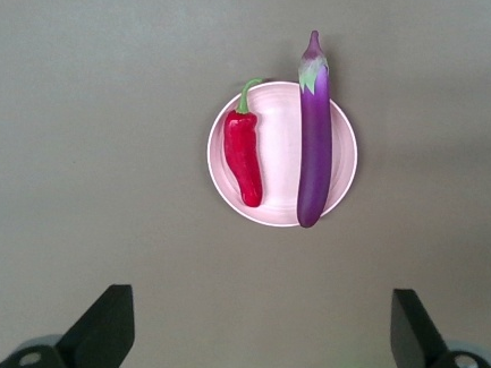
Q: Is the eggplant at x=315, y=167 within 1.7 cm of the gripper's line of approach?
A: no
Q: Is the chili pepper at x=239, y=126 within 4 cm of the gripper's line of approach?
A: no
Q: Tell me the distance from the viewpoint to the chili pepper at x=239, y=126. Answer in cm. A rough figure will do.
A: Somewhere near 56 cm.
Q: How far forward of the tool tip is the eggplant at x=315, y=167, along the tool axis (cm)? A rough figure will do.
A: 38 cm.
Q: How far are the gripper fingertips from the pink plate at x=276, y=99 (cm)? A rough figure will do.
A: Around 44 cm, I'd say.
